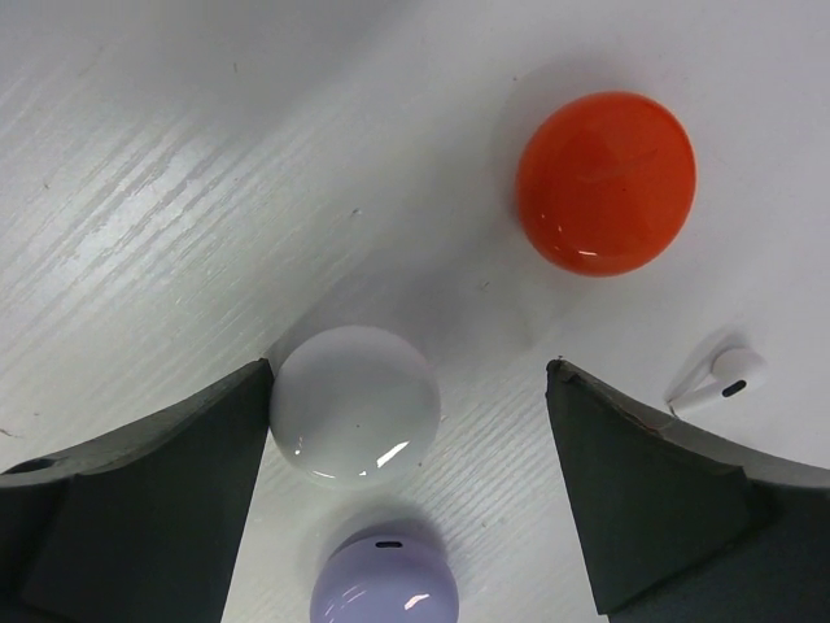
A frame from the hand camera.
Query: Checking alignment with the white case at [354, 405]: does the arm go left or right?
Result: Left.
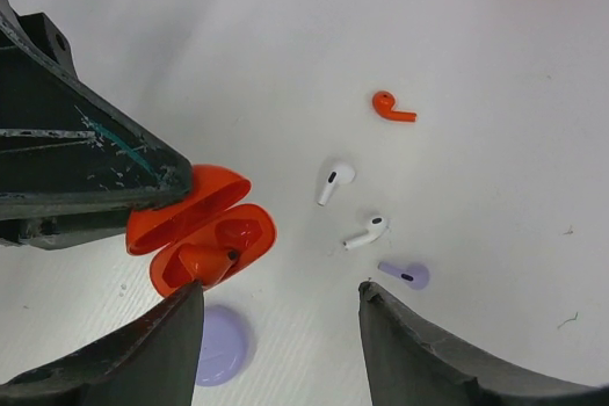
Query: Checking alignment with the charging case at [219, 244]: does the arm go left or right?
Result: Left.
